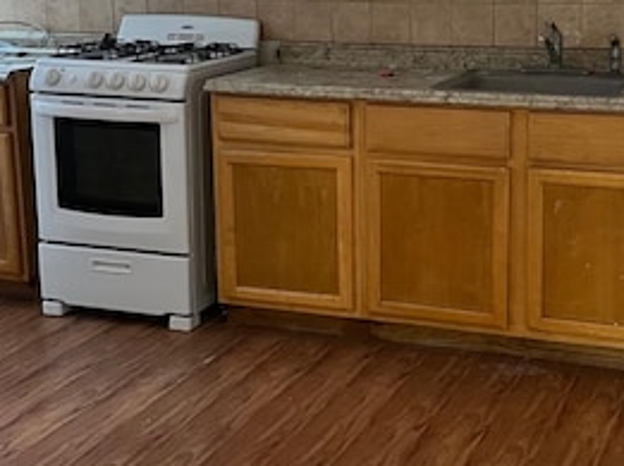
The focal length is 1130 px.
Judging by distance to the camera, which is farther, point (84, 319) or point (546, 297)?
point (84, 319)

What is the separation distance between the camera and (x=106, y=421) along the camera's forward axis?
3.41 m

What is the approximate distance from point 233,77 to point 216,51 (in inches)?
17.3

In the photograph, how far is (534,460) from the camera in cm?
305

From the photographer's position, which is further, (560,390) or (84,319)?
(84,319)

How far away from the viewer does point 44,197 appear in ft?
13.9

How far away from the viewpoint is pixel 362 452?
3147mm

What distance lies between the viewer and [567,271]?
3542mm

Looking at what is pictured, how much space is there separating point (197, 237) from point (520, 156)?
1.23m

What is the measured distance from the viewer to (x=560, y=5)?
3916 millimetres

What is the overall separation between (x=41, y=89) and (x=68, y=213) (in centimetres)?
46

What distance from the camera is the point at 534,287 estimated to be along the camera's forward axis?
3.60 metres

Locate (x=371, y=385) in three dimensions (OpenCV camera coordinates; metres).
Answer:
(0.19, 0.48, 3.59)

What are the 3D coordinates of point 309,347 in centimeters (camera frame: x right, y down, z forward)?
(0, 39, 393)

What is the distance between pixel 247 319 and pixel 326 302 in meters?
0.37

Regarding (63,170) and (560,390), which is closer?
(560,390)

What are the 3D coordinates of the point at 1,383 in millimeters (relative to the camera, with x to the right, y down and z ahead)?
(-987, 477, 3728)

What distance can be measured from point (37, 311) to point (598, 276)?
215cm

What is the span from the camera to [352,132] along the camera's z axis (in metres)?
3.74

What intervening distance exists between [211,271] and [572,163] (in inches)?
57.0

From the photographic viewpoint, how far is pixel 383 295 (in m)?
3.83
